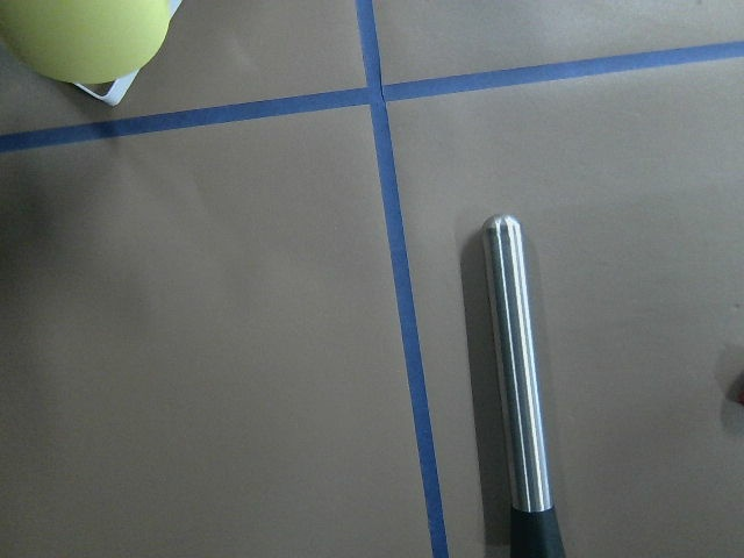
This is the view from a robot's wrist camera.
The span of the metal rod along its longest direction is 17.4 cm.
